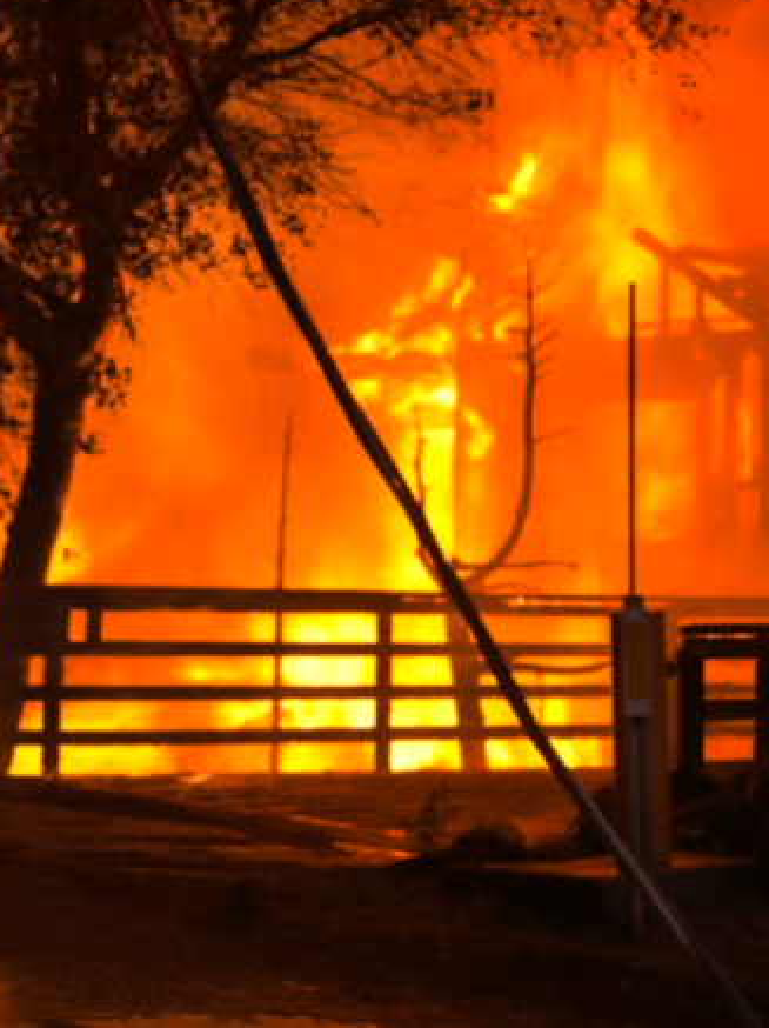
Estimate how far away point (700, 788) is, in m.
11.99
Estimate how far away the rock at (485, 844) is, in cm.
1089.1
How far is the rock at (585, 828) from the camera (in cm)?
1090.2
